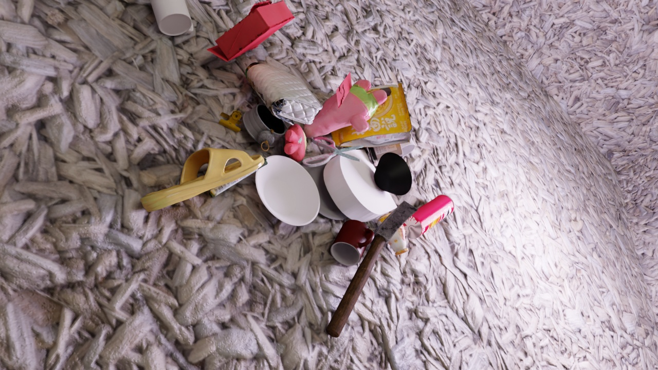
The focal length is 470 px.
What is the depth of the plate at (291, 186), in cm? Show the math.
Opposite edges: (287, 157), (287, 224)
Actual size across the line of sight ~ 15.1 cm
Size in the image = 224 - 157 = 67 px
Depth = focal length * actual size / size in the image = 470 * 15.1 / 67 = 105.9 cm
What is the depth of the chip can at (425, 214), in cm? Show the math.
Opposite edges: (406, 233), (451, 199)
Actual size across the line of sight ~ 16.5 cm
Size in the image = sqrt((451 - 406)**2 + (233 - 199)**2) = 56 px
Depth = focal length * actual size / size in the image = 470 * 16.5 / 56 = 138.5 cm
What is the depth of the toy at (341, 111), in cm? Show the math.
Opposite edges: (363, 79), (314, 137)
Actual size across the line of sight ~ 20.1 cm
Size in the image = sqrt((363 - 314)**2 + (137 - 79)**2) = 76 px
Depth = focal length * actual size / size in the image = 470 * 20.1 / 76 = 124.3 cm
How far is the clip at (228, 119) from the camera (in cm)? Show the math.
Opposite edges: (218, 122), (240, 122)
Actual size across the line of sight ~ 4.9 cm
Size in the image = 240 - 218 = 22 px
Depth = focal length * actual size / size in the image = 470 * 4.9 / 22 = 104.7 cm
